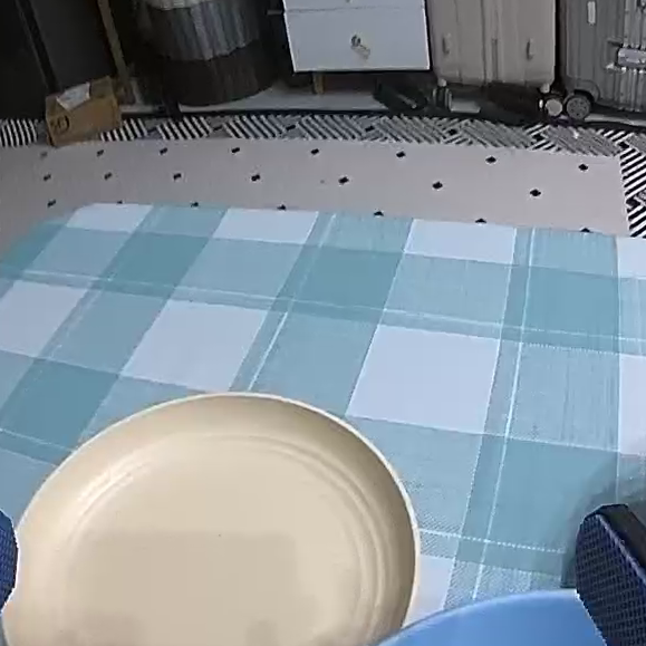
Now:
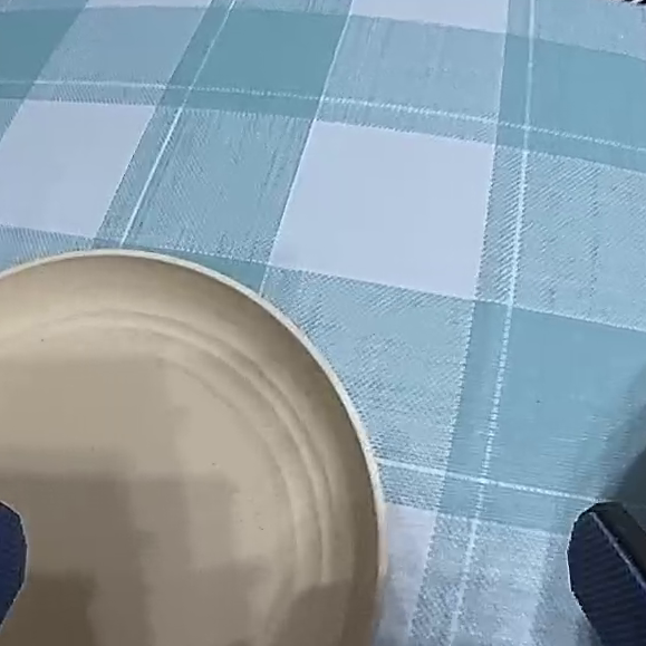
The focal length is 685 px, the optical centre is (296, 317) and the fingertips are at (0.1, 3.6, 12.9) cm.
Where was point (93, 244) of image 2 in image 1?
[224, 395]
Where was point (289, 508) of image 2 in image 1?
[357, 559]
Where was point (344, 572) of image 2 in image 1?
[389, 596]
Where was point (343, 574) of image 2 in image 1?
[389, 598]
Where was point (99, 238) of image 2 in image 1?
[231, 390]
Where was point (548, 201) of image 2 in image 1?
[537, 374]
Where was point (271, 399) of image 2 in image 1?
[349, 491]
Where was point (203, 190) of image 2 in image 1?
[302, 365]
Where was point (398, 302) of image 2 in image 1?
[431, 436]
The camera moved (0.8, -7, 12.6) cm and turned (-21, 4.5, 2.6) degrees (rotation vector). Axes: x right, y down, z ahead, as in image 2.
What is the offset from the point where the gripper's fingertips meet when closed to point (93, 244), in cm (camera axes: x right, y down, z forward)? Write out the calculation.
In image 1: (224, 395)
Lens distortion: small
With the camera's turn undone = (224, 395) rotated by (21, -4.5, -2.6) degrees = (164, 144)
Disparity in y = 144 − 244 = -100 px
Pixels from centre = 144 − 317 = -173 px
Depth = (focal length × move down − pixels from centre × move ahead) / disparity = (685 × (-7) − (-173) × 12.6) / (-100) = (-4795 − (-2179.8)) / (-100) = -2615.2 / (-100) = 26.2 cm
Right of the camera ≈ -8.0 cm
Down from the camera ≈ -2.9 cm
Offset = (right, down, depth) − fingertips = (-8.0, -2.9, 26.2) − (0.1, 3.6, 12.9) = (-8.1, -6.5, 13.3) cm
Between the fingers? no
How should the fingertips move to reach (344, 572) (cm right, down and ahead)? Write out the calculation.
In image 1: (389, 596)
Lens distortion: significant, but it mostly cancels in the depth
With the camera's turn undone = (389, 596) rotated by (21, -4.5, -2.6) degrees = (335, 327)
Disparity in y = 327 − 572 = -245 px
Pixels from centre = 327 − 317 = 10 px
Depth = (focal length × move down − pixels from centre × move ahead) / disparity = (685 × (-7) − 10 × 12.6) / (-245) = (-4795 − 126) / (-245) = -4921 / (-245) = 20.1 cm
Right of the camera ≈ 1.5 cm
Down from the camera ≈ 7.9 cm
Offset = (right, down, depth) − fingertips = (1.5, 7.9, 20.1) − (0.1, 3.6, 12.9) = (1.4, 4.3, 7.2) cm
Between the fingers? no
